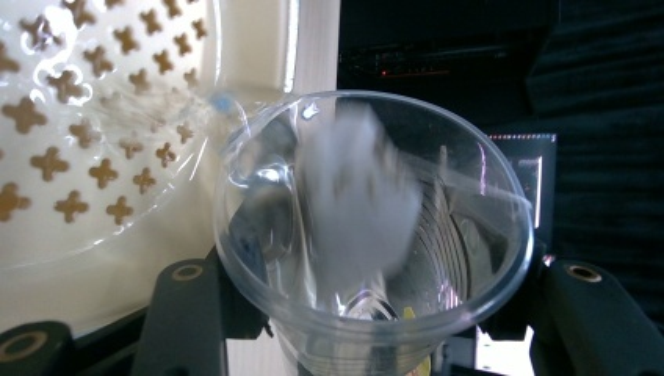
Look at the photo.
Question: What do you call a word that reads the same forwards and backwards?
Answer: A palindrome

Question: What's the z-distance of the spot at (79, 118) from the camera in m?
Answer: 0.2

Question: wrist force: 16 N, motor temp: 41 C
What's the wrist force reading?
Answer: 16 N

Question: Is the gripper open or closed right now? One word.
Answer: Open

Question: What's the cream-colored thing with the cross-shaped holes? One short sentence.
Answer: It looks like a plastic basket with cross-shaped cutouts.

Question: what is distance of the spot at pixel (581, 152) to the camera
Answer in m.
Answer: 1.8

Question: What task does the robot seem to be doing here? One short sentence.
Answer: It seems to be handling a clear plastic cup with a whitish item in it, next to a basket.

